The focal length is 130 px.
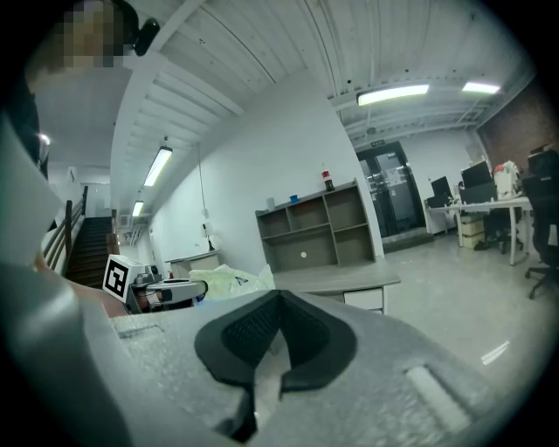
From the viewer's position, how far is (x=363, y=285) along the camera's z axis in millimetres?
558

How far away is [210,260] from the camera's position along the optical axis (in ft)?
4.111

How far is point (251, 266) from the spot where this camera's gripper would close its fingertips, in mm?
1422

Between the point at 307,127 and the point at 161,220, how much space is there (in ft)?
12.931

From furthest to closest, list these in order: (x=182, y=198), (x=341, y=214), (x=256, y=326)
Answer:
(x=182, y=198) → (x=341, y=214) → (x=256, y=326)

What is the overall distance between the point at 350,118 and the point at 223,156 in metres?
2.482

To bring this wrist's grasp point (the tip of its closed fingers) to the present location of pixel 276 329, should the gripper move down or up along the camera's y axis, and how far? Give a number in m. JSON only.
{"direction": "down", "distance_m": 0.036}

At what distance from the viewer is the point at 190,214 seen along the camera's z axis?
6.457ft

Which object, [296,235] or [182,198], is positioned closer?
[296,235]

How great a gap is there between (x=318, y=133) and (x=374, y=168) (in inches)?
119.06

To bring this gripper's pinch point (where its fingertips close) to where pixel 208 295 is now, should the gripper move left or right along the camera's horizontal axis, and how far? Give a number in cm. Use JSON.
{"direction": "left", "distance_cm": 12.2}

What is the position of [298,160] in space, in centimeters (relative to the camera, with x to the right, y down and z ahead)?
(16.0, -57.7, 112.4)

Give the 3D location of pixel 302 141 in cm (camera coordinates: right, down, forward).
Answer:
(20.3, -75.6, 109.4)

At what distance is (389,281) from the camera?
19.29 inches

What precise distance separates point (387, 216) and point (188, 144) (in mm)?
4719

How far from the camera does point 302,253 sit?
1150 millimetres

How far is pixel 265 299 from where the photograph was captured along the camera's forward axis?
9.1cm

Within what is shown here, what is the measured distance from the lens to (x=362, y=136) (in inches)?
98.76

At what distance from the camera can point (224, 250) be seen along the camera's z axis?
1.611 m

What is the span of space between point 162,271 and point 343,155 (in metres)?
5.002

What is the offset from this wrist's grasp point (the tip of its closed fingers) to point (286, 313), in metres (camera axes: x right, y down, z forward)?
(0.011, 0.021, -0.012)

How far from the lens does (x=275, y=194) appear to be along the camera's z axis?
4.072 ft

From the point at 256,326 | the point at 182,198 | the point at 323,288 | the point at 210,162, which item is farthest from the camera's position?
the point at 182,198

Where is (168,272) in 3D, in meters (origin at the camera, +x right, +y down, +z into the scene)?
(-3.049, 1.342, 2.789)

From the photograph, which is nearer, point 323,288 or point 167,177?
point 323,288

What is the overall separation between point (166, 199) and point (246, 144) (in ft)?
8.712

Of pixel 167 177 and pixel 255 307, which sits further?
pixel 167 177
